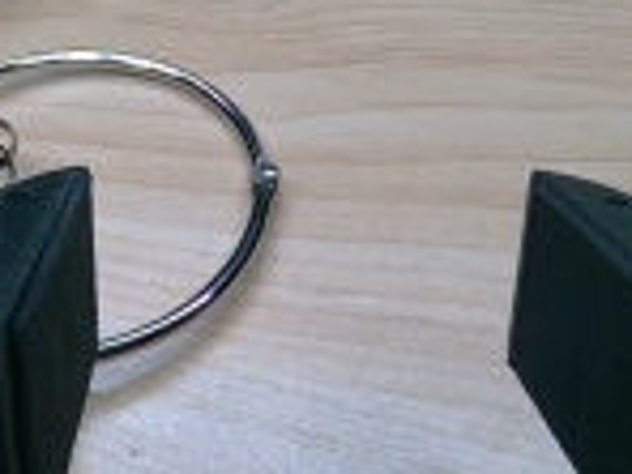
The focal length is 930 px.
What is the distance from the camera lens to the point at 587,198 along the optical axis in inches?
3.90

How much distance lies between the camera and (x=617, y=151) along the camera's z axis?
0.196 metres

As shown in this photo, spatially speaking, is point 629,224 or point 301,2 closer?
point 629,224

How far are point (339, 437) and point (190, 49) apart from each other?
0.349 feet

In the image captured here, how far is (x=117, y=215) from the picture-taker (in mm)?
184

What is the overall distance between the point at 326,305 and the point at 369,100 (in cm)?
5.7

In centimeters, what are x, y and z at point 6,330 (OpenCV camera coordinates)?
(-2.4, 0.7, 7.1)

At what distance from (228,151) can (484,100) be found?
2.26 inches

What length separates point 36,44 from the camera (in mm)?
220

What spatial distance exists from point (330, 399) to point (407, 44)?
97mm

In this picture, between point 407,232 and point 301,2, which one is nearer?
point 407,232

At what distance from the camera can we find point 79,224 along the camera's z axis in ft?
0.316

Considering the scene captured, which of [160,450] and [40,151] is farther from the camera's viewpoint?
[40,151]

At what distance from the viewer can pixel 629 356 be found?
8.5 cm

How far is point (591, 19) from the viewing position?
0.225 metres

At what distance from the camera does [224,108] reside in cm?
20.1

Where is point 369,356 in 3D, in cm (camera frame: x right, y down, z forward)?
(0.9, 2.1, 16.3)

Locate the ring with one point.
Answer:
(258,181)
